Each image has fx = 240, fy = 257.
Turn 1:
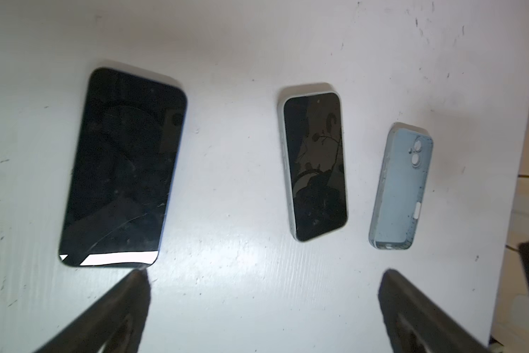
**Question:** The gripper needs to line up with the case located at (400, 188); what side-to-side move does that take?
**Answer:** right: 18.2 cm

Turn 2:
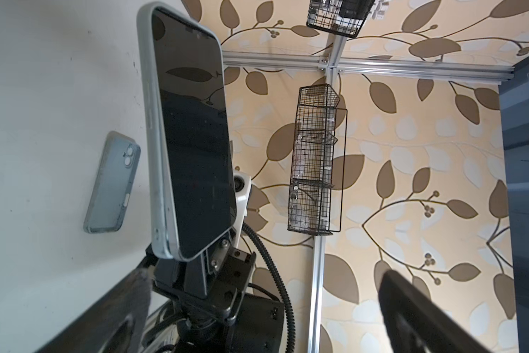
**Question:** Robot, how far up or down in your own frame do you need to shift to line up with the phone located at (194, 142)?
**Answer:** up: 2.0 cm

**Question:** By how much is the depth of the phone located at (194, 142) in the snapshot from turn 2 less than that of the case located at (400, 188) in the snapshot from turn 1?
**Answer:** 16.0 cm

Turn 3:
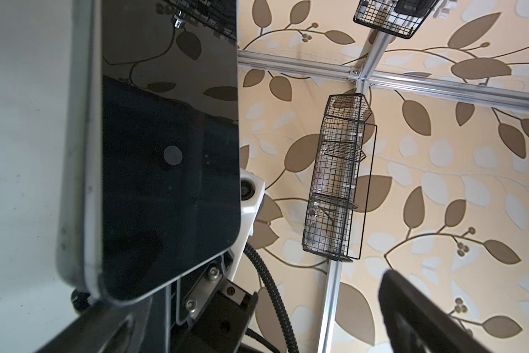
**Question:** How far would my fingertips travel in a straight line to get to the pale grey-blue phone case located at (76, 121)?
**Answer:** 8.3 cm

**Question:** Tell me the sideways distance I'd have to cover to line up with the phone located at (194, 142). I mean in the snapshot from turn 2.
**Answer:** left: 4.7 cm

